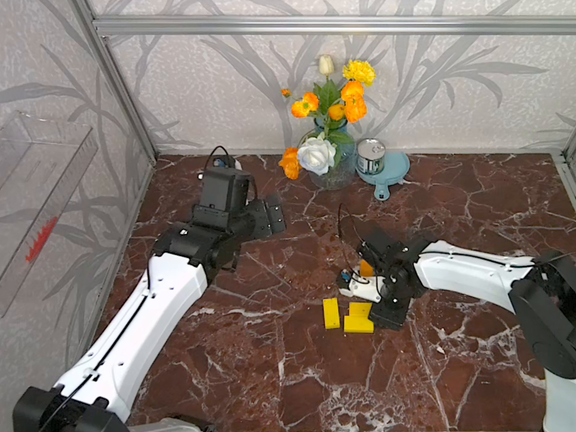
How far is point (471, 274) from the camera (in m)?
0.589
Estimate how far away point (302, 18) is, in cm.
96.4
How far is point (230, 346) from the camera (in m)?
0.888
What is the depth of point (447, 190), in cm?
116.4
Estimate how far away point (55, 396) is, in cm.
40.5
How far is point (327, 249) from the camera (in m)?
1.035
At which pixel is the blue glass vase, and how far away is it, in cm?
(329, 130), 100.9 cm
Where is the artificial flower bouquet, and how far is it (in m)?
(341, 98), 0.786 m
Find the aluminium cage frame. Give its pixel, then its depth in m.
(110, 26), 0.951 m
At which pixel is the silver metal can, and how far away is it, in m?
(370, 150), 1.163 m
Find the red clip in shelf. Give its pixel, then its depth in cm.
(42, 237), 67.0 cm
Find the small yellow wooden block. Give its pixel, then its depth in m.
(330, 305), 0.933 m
